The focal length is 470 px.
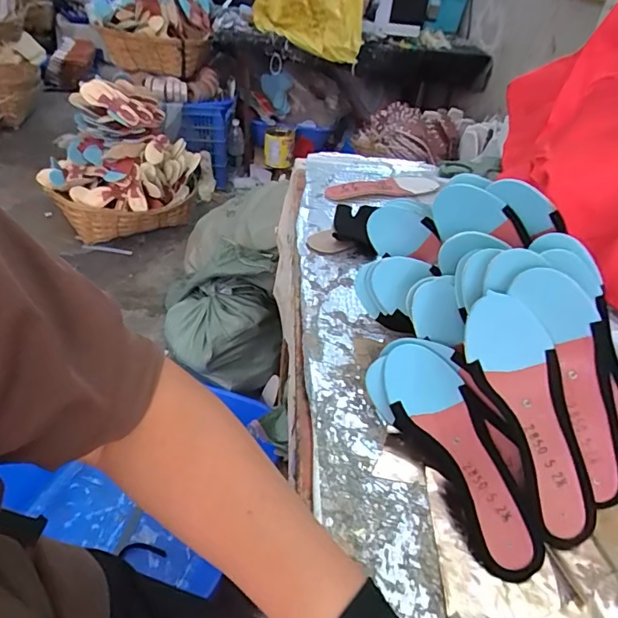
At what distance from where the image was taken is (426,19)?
1875mm

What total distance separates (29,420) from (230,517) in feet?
0.397

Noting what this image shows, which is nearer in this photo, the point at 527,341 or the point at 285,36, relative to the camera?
the point at 527,341

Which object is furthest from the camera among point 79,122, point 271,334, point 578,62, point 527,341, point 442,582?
point 79,122

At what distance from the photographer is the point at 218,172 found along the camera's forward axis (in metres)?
2.510

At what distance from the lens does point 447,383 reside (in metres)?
0.447

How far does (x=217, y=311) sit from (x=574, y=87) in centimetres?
86.5

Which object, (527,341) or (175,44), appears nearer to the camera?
(527,341)

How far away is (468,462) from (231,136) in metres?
2.533

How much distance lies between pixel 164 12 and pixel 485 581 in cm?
274.0

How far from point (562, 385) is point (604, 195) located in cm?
42.7

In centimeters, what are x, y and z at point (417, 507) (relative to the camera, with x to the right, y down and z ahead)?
(9.2, 16.7, 39.7)

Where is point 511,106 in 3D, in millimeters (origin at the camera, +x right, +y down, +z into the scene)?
(397, -397, 927)

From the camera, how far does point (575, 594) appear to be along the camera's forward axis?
0.351 m

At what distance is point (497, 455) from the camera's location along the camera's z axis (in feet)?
1.363

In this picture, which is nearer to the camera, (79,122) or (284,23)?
(79,122)

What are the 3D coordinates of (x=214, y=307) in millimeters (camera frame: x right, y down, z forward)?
(-241, -5, 1201)

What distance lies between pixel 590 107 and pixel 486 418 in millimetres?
559

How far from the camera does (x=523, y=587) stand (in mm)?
351

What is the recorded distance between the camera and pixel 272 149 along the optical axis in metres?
2.323

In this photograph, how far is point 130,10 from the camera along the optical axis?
7.632ft

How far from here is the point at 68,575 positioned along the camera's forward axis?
38.0cm

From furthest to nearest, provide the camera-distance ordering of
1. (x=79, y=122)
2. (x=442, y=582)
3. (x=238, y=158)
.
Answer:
(x=238, y=158)
(x=79, y=122)
(x=442, y=582)
